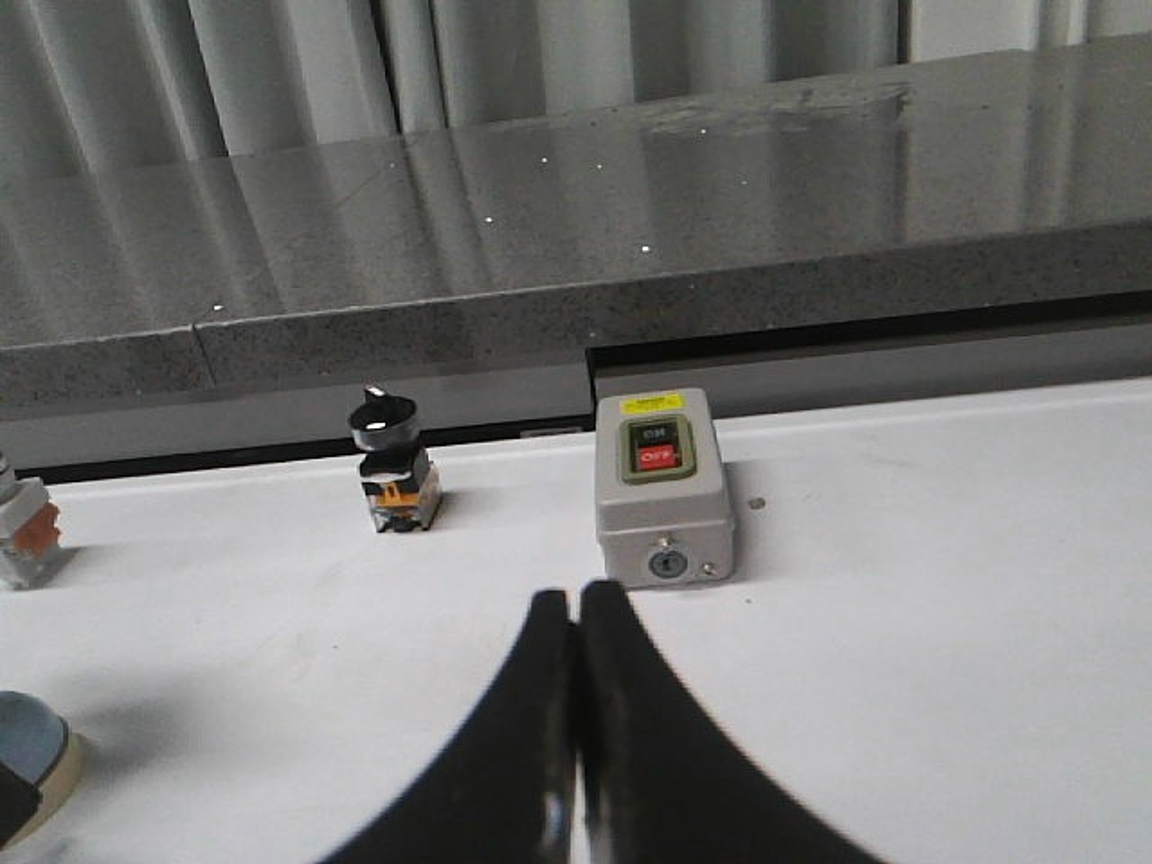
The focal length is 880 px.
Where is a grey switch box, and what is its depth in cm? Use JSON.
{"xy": [666, 526], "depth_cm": 37.5}
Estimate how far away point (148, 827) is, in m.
0.320
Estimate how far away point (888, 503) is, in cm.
42.6
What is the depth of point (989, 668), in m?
0.328
